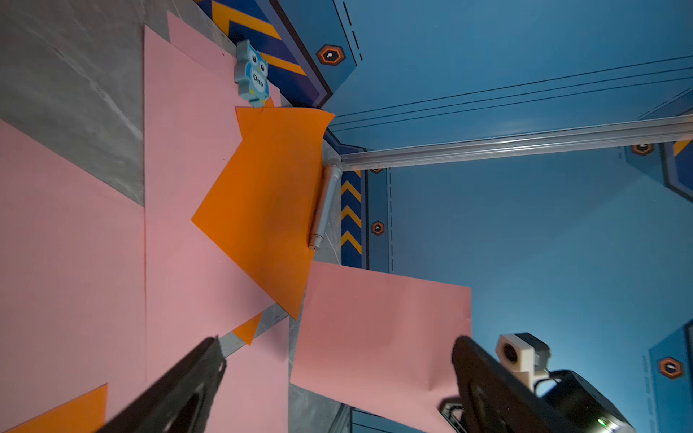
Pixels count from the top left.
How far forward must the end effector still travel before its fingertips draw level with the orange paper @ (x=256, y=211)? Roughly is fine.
26 centimetres
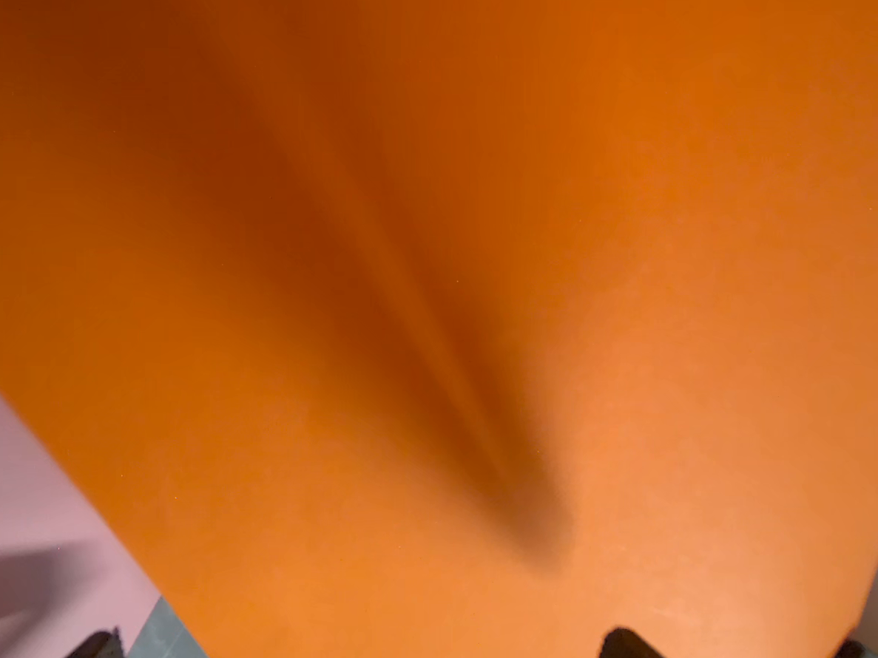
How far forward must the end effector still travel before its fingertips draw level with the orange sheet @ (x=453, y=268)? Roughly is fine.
2 centimetres
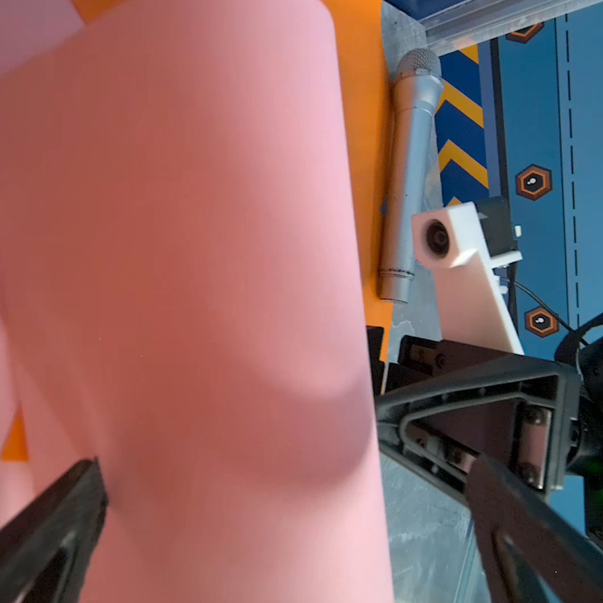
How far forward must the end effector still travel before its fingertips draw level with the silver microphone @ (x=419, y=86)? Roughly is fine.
33 centimetres
